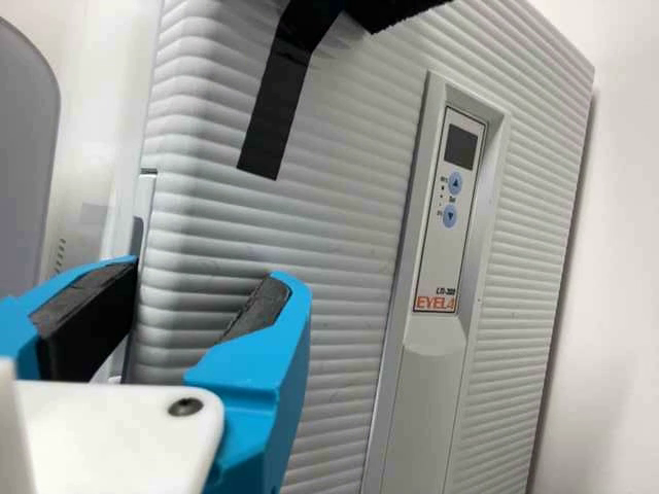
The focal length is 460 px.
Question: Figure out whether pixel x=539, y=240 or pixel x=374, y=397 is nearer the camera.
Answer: Pixel x=374, y=397

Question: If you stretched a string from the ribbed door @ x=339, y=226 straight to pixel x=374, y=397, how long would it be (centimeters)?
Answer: 6.7 cm

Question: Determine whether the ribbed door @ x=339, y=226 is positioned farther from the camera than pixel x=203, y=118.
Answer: Yes

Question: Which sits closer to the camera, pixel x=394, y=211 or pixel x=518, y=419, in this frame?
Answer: Pixel x=394, y=211

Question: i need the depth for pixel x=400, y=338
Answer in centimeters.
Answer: 17.6 cm

